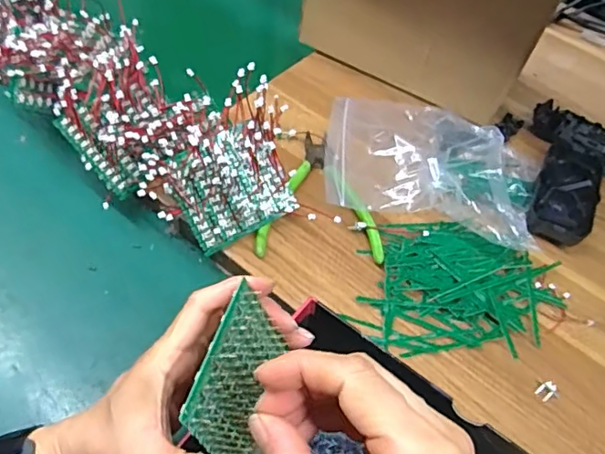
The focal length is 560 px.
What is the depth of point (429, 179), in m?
0.48
